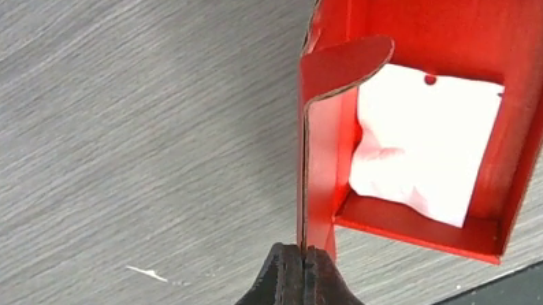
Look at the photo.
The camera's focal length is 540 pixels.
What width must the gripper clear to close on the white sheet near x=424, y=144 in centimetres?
approx. 5.6cm
